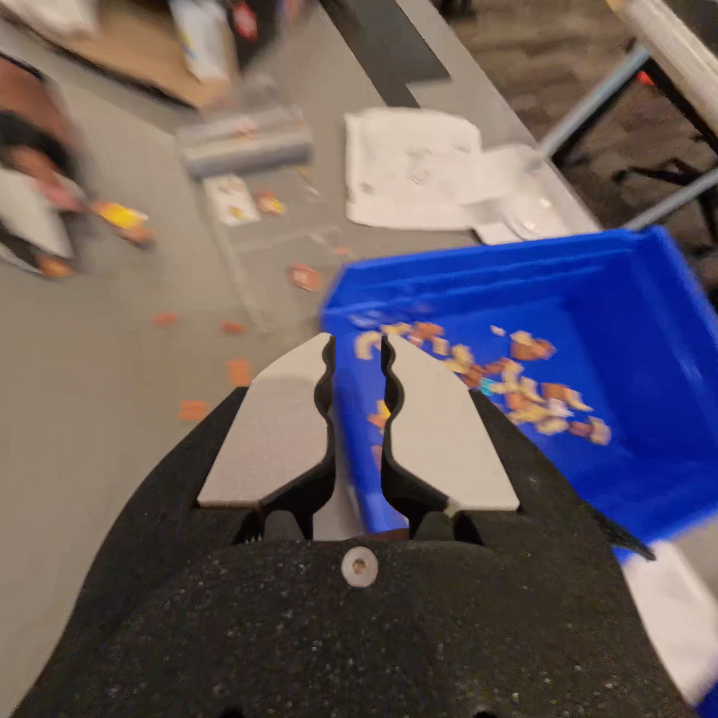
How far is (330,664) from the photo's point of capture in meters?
0.040

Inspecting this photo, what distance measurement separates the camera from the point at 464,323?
31.2cm

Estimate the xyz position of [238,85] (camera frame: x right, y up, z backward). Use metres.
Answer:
(-0.145, 0.329, -0.362)

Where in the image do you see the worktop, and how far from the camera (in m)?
(97, 369), 0.245 m

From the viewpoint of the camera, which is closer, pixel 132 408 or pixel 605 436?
pixel 132 408

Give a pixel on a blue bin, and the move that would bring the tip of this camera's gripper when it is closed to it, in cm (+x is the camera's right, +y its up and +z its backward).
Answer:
(582, 272), offset (21.8, 7.5, -15.0)

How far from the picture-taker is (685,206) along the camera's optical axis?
1.718 metres

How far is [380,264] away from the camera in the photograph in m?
0.201

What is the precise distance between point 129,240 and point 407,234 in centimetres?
27.2

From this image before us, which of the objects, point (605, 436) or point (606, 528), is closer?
point (606, 528)

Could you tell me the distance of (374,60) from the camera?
1.386 ft

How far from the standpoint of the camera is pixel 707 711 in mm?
240

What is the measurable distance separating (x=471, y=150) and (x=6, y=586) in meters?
0.574

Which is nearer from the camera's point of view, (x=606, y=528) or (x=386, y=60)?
(x=606, y=528)

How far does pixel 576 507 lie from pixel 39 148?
374 millimetres

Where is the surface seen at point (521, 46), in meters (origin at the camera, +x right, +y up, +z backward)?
(1.073, 2.066, -1.990)

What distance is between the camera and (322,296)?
297mm

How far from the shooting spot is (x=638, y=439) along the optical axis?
29.7 cm

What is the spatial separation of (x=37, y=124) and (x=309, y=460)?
344mm
